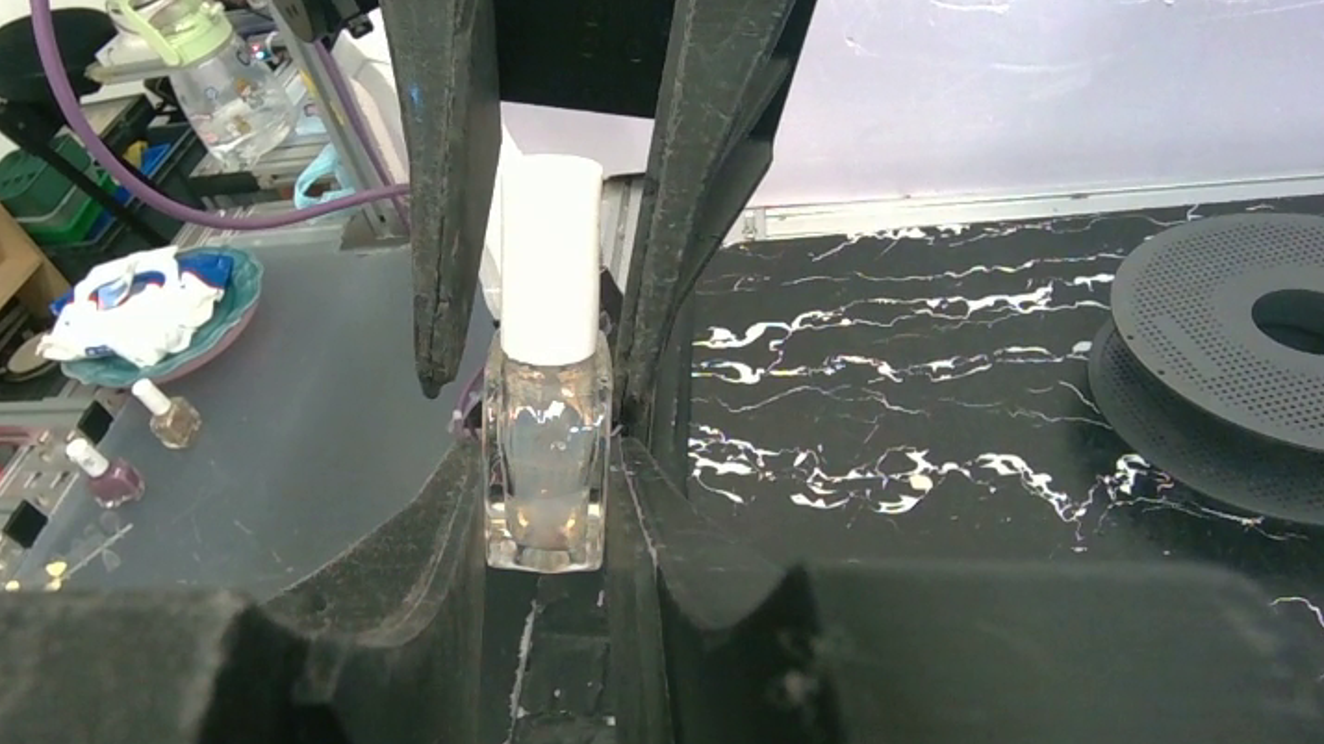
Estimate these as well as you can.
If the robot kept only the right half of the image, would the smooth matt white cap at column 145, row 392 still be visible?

no

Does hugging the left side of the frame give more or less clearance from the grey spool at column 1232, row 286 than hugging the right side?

more

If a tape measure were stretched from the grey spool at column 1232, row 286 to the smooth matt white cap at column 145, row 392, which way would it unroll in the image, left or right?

left

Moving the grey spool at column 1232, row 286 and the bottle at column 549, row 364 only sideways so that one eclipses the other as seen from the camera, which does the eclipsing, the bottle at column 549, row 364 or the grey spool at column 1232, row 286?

the bottle

